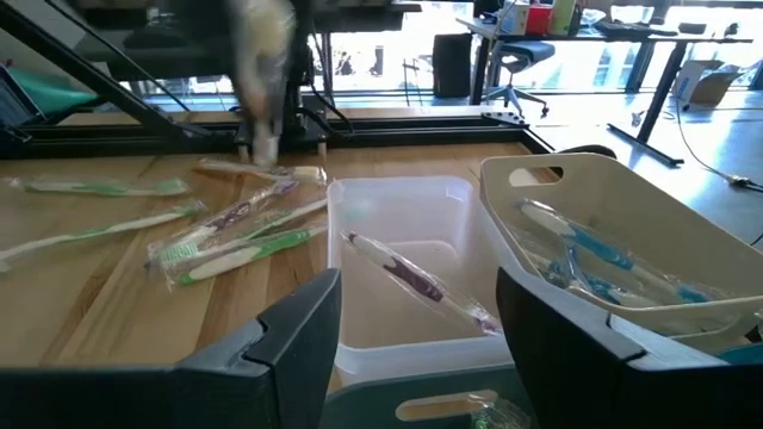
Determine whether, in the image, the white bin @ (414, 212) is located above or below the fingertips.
Above
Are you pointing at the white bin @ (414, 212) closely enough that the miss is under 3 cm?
No
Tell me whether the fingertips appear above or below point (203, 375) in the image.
Above
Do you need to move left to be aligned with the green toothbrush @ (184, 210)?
Yes
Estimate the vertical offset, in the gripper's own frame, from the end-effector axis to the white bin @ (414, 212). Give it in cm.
Down 7.0 cm
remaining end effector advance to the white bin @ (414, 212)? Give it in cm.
24.3 cm
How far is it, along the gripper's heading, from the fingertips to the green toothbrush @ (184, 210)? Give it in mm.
283 mm
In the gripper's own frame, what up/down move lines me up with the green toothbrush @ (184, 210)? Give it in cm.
Down 8.3 cm
